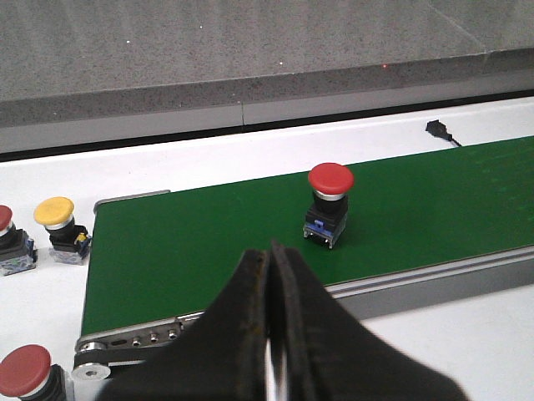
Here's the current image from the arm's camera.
In a horizontally flipped copy of this photo, is the yellow mushroom-cap push button at (69, 238) to the right or left of the red button at (332, 179)? -> right
Which object has less sideways clearance from the picture's right border, the red button at (332, 179) or the yellow mushroom-cap push button at (69, 238)? -> the red button
